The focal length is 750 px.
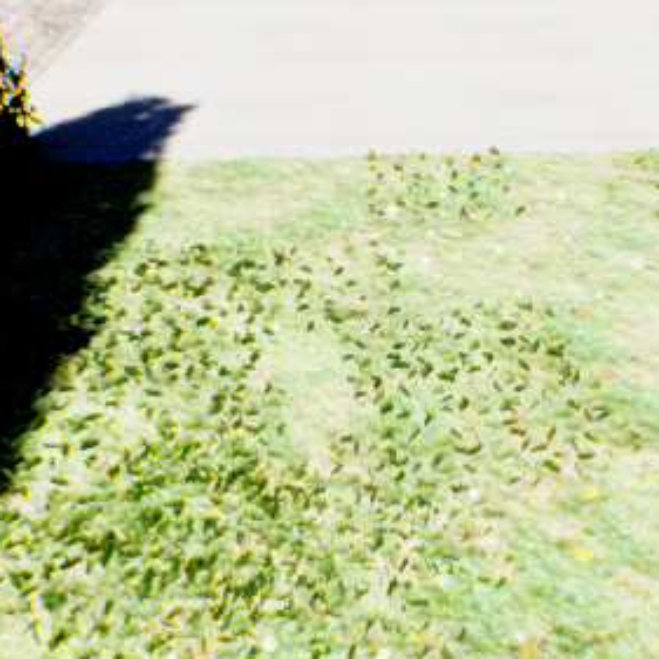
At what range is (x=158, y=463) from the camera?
435cm

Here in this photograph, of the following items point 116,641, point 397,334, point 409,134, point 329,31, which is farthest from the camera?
point 329,31

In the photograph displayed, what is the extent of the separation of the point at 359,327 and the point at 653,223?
2760 mm

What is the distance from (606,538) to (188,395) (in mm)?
2626

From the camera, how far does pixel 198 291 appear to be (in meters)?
5.65

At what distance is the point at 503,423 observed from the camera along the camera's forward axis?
4426 millimetres

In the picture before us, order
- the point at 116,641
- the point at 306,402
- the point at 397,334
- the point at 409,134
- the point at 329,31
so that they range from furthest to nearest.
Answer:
the point at 329,31 → the point at 409,134 → the point at 397,334 → the point at 306,402 → the point at 116,641

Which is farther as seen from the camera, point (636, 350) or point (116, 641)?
point (636, 350)

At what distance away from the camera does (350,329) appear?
526 cm

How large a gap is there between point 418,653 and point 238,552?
1081 mm

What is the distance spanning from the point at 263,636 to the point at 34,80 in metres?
7.91

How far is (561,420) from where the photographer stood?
4.43m

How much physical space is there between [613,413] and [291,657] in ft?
7.74

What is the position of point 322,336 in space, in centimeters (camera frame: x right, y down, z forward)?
(-3, 5, 522)

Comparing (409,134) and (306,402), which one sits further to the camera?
(409,134)

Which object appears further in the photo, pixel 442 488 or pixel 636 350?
pixel 636 350

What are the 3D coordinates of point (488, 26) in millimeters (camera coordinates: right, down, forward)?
(2214, -4135, 10110)

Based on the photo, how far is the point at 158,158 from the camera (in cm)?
749

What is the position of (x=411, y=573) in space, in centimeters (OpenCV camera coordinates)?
(42, 122, 372)

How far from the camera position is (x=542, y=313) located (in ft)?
17.2

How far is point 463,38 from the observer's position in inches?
385

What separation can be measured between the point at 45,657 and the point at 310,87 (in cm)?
676

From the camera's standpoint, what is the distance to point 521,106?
8.01 m
